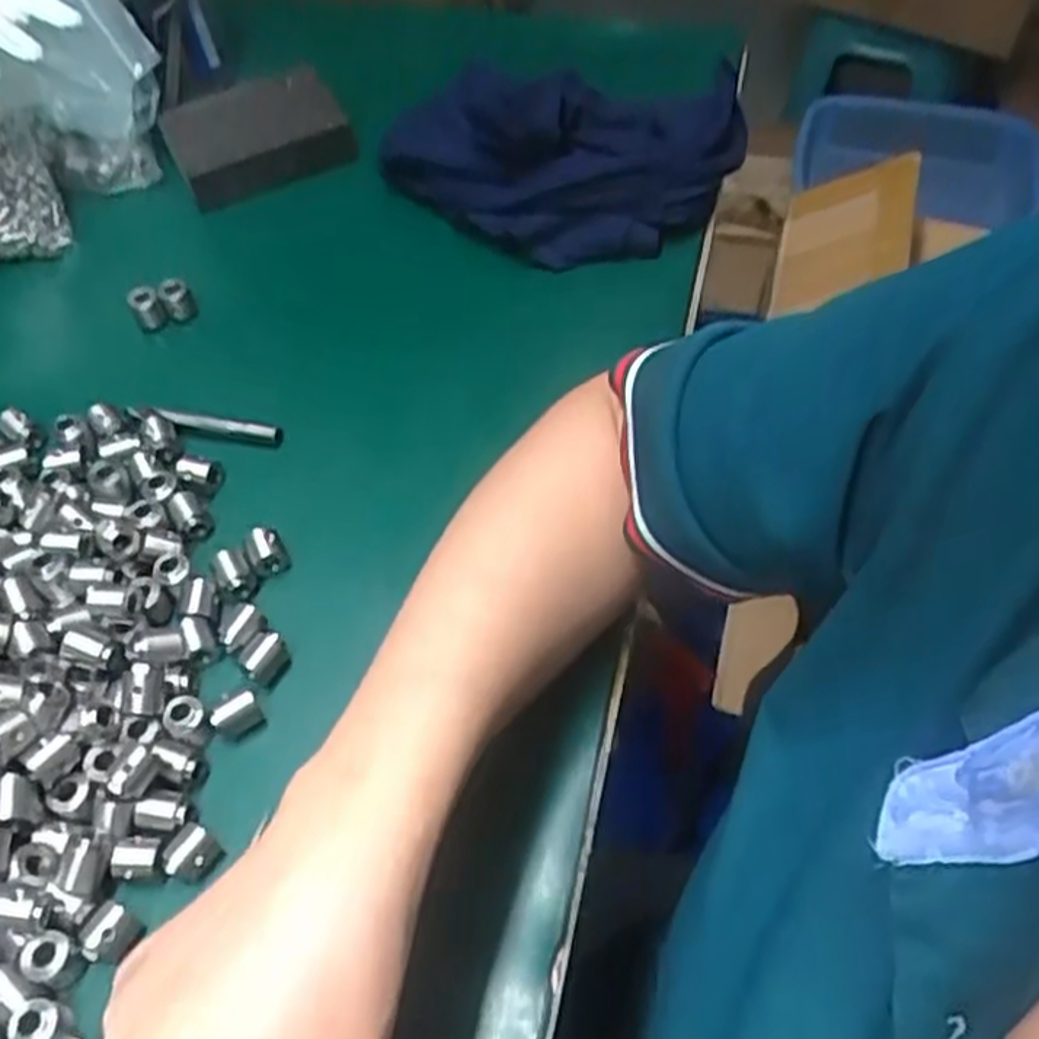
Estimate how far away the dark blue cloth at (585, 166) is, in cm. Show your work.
Edges: (380, 162), (744, 157)
Real size ≈ 20.3 cm
Size in the image = √((744 − 380)² + (162 − 157)²) = 364 px
Focal length ≈ 990 px
Distance = focal length × real size / size in the image = 990 × 20.3 / 364 = 55.2 cm
